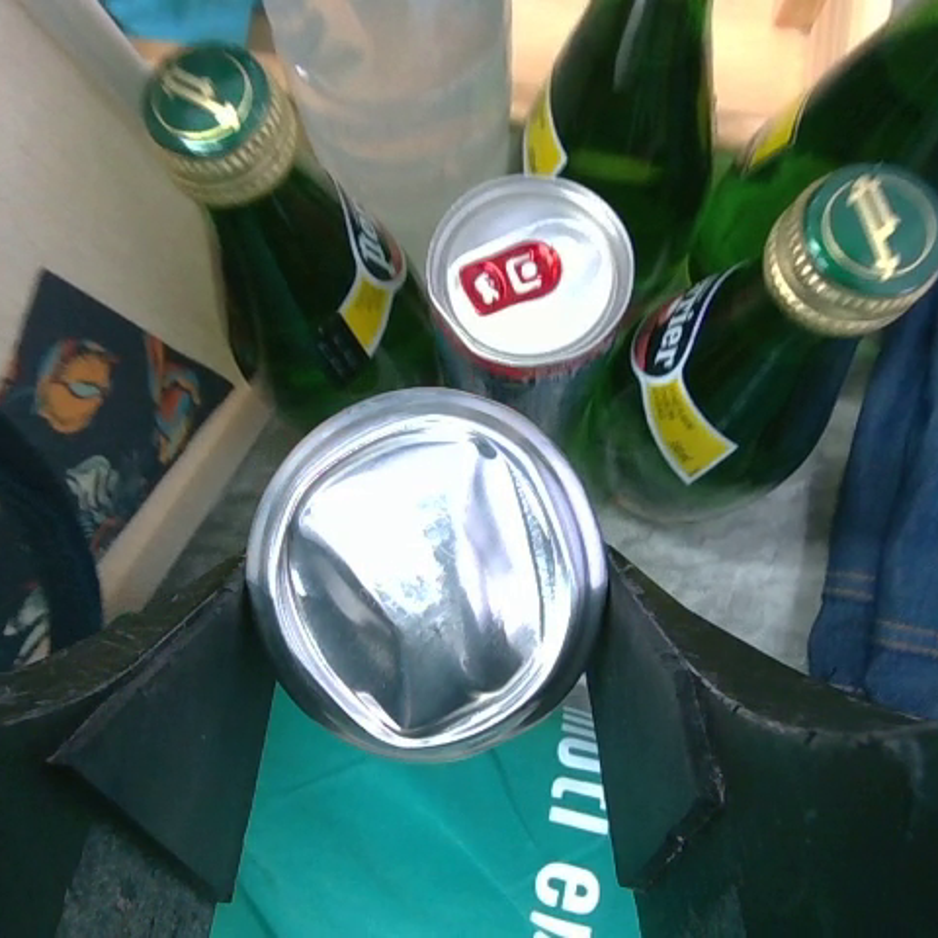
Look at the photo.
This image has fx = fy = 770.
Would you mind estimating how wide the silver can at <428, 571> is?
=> Roughly 5.3 cm.
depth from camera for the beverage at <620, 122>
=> Looks like 20.4 cm.
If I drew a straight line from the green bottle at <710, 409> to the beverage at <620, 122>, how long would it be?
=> Just about 8.1 cm.
